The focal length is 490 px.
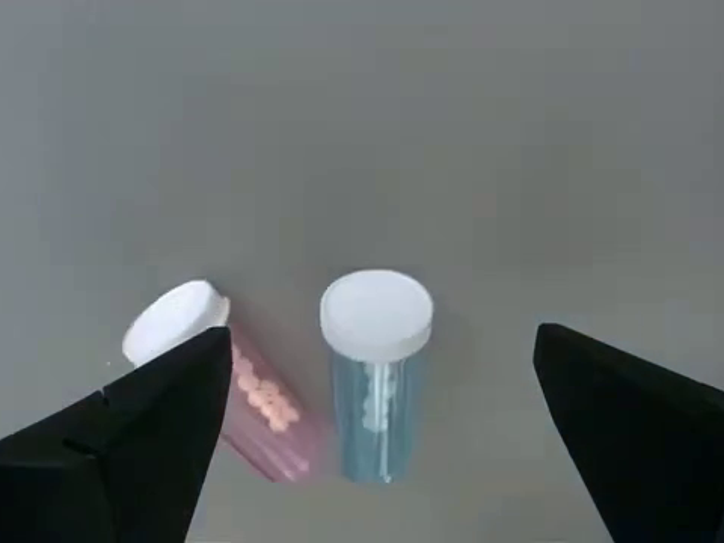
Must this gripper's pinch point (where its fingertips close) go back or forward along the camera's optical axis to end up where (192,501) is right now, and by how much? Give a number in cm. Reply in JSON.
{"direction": "back", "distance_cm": 2.4}

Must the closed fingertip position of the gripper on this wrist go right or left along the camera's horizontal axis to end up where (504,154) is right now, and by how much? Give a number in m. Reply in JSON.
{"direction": "right", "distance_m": 0.022}

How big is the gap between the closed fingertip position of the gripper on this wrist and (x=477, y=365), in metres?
0.04

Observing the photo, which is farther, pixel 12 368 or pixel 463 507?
pixel 463 507

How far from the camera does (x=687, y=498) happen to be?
0.07 metres

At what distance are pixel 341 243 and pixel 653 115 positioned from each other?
6.9cm

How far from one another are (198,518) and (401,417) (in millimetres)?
112

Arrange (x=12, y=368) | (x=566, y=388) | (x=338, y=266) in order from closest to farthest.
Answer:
1. (x=566, y=388)
2. (x=338, y=266)
3. (x=12, y=368)

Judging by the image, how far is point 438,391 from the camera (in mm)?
142

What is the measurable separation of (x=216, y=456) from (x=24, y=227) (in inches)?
3.78

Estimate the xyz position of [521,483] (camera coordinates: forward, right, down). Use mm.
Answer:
(166, 54, 71)

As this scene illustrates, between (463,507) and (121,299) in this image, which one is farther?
(463,507)

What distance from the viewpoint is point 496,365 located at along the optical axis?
135mm

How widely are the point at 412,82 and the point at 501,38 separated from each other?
1.7cm

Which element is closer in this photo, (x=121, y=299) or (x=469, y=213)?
(x=469, y=213)

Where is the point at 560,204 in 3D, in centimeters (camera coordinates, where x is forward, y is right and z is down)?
(10.7, 4.3, -1.5)

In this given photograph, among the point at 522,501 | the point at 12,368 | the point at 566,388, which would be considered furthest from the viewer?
the point at 522,501

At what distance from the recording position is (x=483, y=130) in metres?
0.10

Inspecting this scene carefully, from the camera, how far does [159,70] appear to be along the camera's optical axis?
3.72 inches

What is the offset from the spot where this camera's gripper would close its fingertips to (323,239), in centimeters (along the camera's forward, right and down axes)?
(0.5, -1.7, -2.5)

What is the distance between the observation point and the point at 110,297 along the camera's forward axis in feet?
0.42

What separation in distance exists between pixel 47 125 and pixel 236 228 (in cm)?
4.5

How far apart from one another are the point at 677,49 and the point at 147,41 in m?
0.10

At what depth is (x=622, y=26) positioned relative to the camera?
8.6 centimetres

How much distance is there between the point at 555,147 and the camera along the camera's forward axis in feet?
0.33

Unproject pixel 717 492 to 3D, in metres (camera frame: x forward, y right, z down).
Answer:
(0.063, 0.045, 0.028)

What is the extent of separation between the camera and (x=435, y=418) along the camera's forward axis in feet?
0.49
